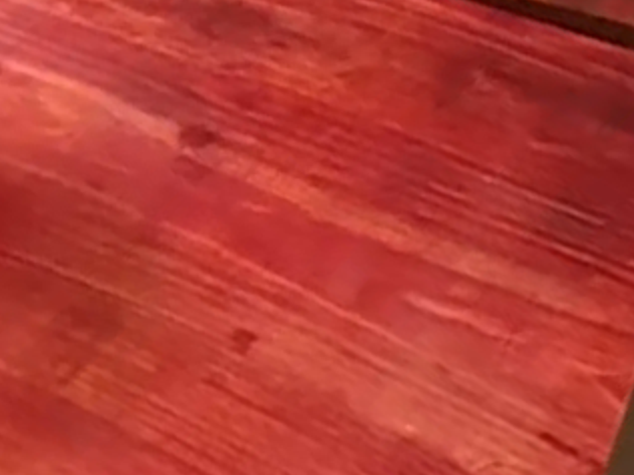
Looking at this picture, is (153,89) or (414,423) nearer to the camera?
(414,423)

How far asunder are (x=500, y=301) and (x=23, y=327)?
215 mm

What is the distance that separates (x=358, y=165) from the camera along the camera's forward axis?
1.996 feet

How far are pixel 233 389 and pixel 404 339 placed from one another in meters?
0.080

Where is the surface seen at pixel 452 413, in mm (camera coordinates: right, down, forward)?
(56, 73, 519)

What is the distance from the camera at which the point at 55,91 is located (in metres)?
0.628

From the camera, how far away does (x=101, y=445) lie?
49.9 centimetres

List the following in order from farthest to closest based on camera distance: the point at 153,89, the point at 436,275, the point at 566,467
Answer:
1. the point at 153,89
2. the point at 436,275
3. the point at 566,467

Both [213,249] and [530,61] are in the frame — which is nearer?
[213,249]

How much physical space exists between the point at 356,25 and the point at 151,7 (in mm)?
117

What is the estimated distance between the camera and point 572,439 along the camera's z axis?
51.3cm

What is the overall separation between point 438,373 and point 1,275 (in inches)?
8.01

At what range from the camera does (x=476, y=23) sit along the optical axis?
67.8 cm

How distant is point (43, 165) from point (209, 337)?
13.5 centimetres

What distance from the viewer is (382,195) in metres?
0.597

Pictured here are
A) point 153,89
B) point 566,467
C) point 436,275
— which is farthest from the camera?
point 153,89

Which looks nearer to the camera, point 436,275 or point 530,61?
point 436,275

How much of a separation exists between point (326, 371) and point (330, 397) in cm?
1.3

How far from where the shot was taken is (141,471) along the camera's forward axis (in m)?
0.492

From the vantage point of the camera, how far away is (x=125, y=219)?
0.574m

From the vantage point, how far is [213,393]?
516mm

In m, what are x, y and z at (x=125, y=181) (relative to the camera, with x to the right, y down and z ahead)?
(-0.095, -0.028, 0.588)

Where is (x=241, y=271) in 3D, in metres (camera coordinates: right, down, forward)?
(-0.035, 0.016, 0.558)
